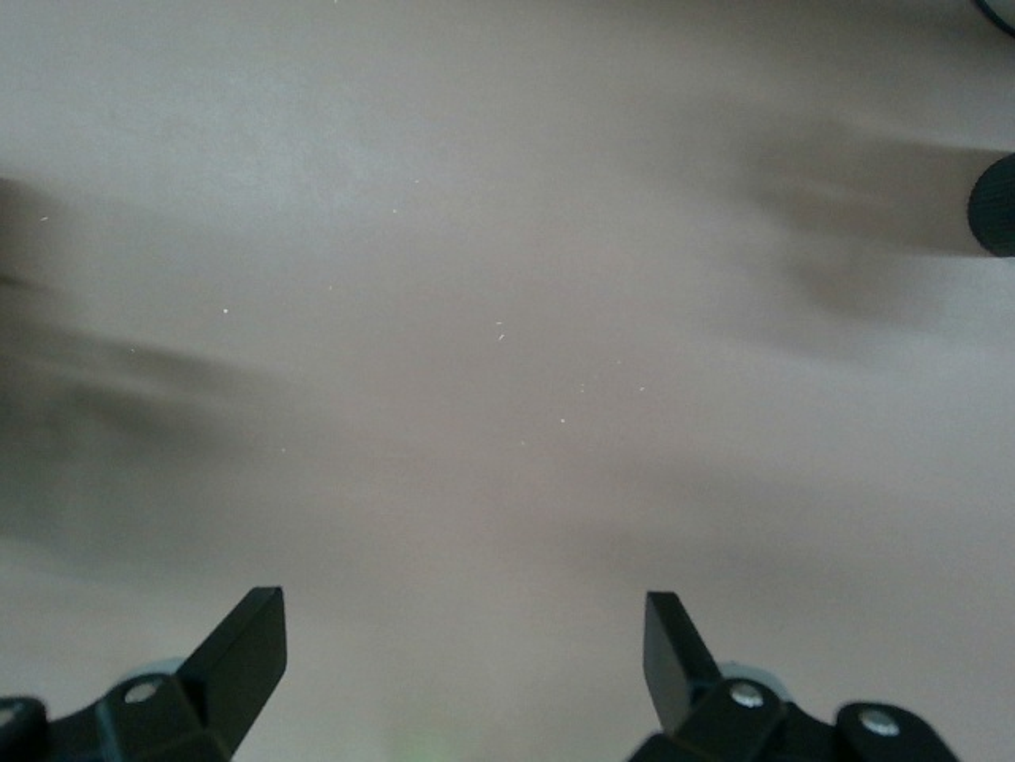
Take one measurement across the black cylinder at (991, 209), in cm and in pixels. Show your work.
Physical span ≈ 7.5 cm
Edge pixels: (991, 167), (991, 251)
Span in the image = 251 - 167 = 84 px
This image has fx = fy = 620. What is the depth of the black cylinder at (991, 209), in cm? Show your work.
Depth = focal length · physical span / span in the image = 620 · 7.5 / 84 = 55.4 cm
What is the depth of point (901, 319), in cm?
58.9
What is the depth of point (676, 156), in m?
0.565
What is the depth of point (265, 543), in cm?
63.4
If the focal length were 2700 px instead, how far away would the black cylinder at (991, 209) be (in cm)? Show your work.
Depth = focal length · physical span / span in the image = 2700 · 7.5 / 84 = 241.1 cm
